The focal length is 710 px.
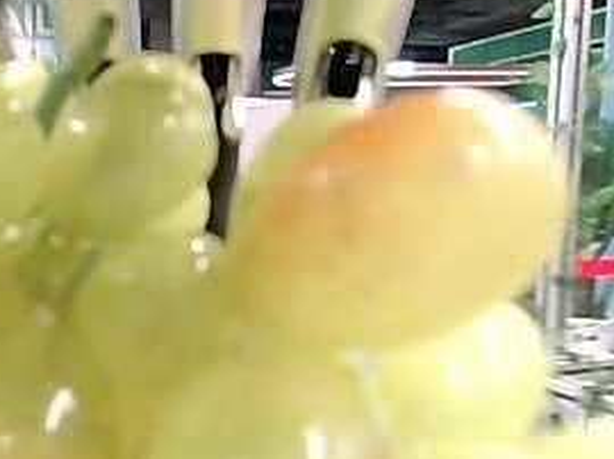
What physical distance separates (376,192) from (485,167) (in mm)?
13

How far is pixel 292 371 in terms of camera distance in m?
0.100

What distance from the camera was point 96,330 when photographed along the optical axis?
4.12 inches

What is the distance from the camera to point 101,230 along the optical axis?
11.2 centimetres

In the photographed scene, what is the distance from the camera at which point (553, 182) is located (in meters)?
0.103

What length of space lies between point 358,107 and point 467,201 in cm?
4.1

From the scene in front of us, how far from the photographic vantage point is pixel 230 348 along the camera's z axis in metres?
0.102

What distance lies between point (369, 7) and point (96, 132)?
0.161 feet

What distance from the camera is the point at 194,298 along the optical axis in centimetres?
10.6

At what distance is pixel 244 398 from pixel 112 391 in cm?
2.0

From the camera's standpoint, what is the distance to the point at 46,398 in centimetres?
9.0

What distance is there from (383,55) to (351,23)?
1.2 centimetres

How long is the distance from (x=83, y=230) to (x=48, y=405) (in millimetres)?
32

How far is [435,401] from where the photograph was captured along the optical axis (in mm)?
114

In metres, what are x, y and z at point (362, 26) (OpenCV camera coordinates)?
(0.008, -0.034, 0.132)

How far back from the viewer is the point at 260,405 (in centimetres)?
9.7

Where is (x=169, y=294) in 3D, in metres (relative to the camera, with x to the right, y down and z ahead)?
(-0.020, 0.010, 0.107)

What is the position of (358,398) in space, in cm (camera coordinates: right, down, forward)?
(0.7, 2.3, 10.2)
